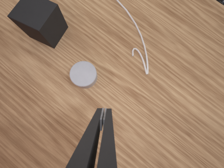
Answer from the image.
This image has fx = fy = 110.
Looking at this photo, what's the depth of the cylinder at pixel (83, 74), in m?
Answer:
0.196
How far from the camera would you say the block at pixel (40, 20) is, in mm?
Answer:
175
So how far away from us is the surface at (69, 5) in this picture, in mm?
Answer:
247
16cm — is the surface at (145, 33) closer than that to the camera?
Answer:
No
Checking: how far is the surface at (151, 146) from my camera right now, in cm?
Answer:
20.0
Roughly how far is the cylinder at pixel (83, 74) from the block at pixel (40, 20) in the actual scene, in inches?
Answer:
4.1
